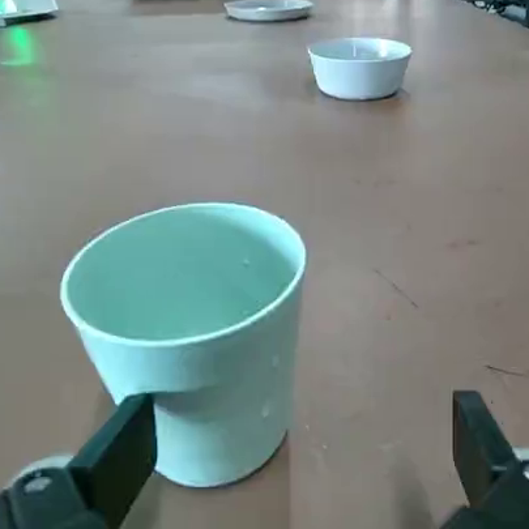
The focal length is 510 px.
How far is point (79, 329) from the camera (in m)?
0.135
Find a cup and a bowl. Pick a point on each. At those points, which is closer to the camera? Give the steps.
Cup: pixel (182, 297), depth ≈ 20.0 cm
Bowl: pixel (355, 68), depth ≈ 53.6 cm
Comparison: 20.0 < 53.6
Closer: cup
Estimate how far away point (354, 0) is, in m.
1.231
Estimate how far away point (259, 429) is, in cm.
16.7
